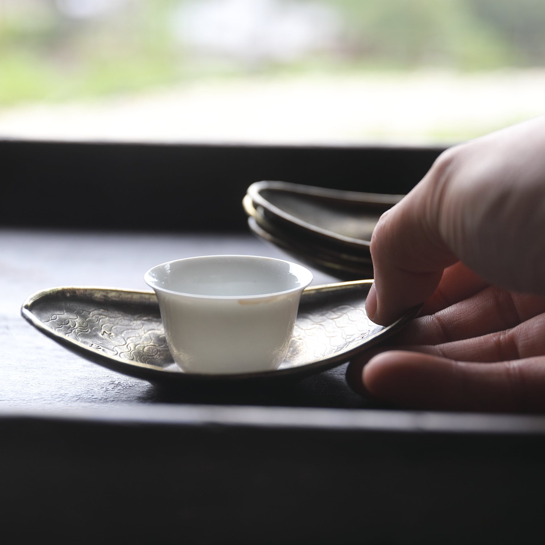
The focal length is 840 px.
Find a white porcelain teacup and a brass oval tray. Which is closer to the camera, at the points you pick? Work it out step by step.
White porcelain teacup: pixel (229, 311), depth ≈ 26.8 cm
Brass oval tray: pixel (149, 354), depth ≈ 29.9 cm
Depths: 26.8 < 29.9
Closer: white porcelain teacup
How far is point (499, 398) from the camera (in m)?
0.245
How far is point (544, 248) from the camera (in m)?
0.242
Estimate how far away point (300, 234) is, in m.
0.383
